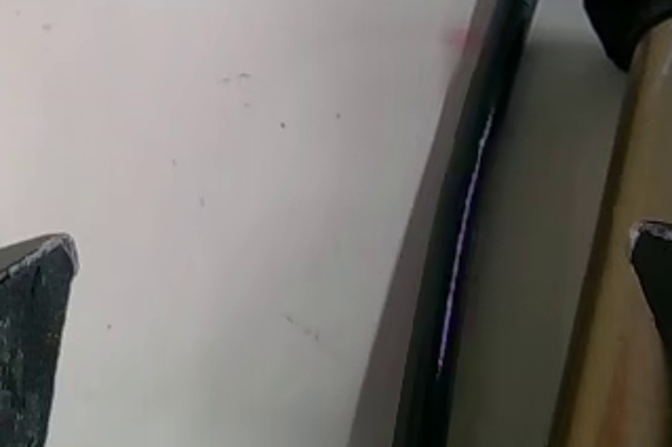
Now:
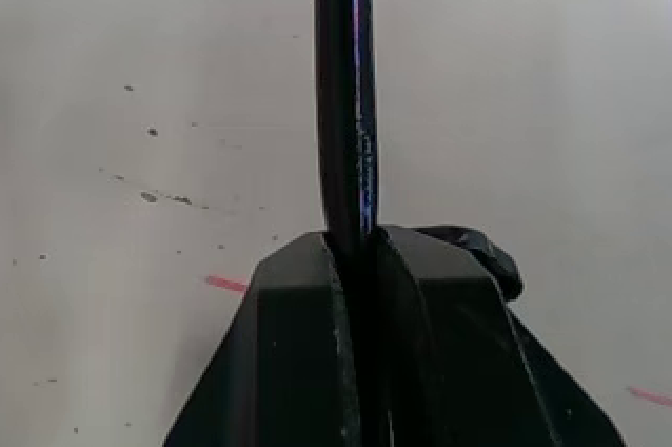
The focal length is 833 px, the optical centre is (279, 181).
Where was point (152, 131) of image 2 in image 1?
out of view
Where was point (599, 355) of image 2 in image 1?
out of view
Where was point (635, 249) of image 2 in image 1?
out of view
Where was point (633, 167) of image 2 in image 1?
out of view
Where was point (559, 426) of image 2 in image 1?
on the gripper
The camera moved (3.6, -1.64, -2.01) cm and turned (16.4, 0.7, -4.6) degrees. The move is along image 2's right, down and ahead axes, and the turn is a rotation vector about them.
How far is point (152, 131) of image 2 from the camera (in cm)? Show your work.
Match in image 1: out of view, so can't triangulate
Depth ≈ 21.1 cm
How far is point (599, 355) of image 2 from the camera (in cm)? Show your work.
Match in image 1: out of view, so can't triangulate
Depth ≈ 18.4 cm
